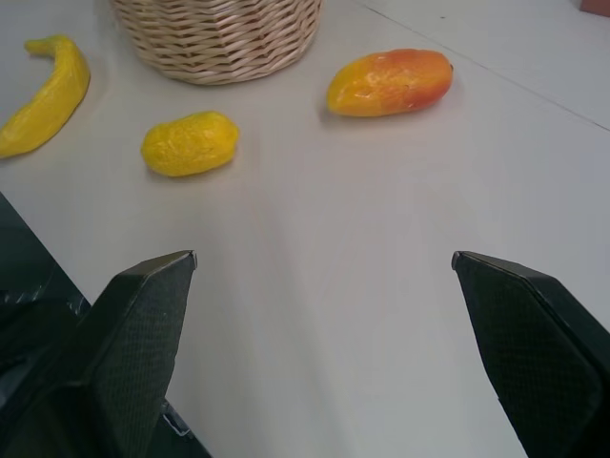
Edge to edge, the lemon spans 0.043 metres.
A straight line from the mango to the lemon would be 0.165 metres long.
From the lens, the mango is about 0.300 metres away.
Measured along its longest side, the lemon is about 0.075 metres.
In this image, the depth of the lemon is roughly 0.282 metres.
